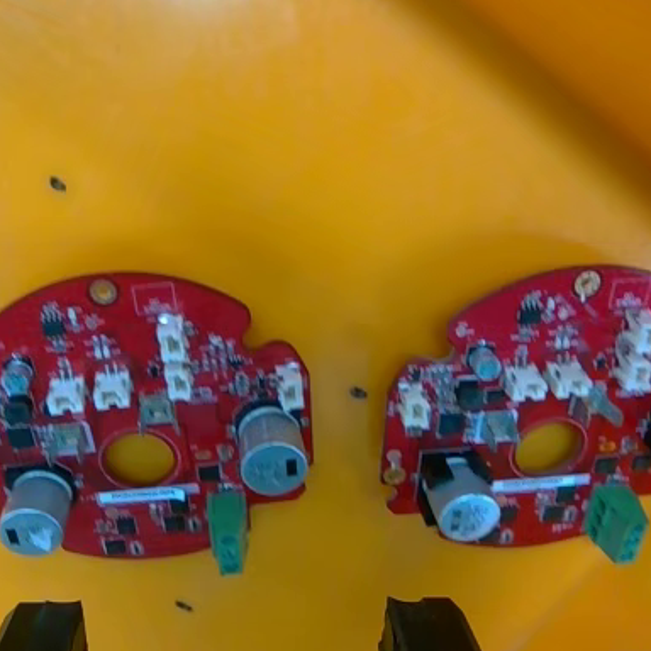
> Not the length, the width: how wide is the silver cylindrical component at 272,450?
0.6 inches
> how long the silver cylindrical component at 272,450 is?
0.9 inches
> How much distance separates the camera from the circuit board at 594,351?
6.5 inches
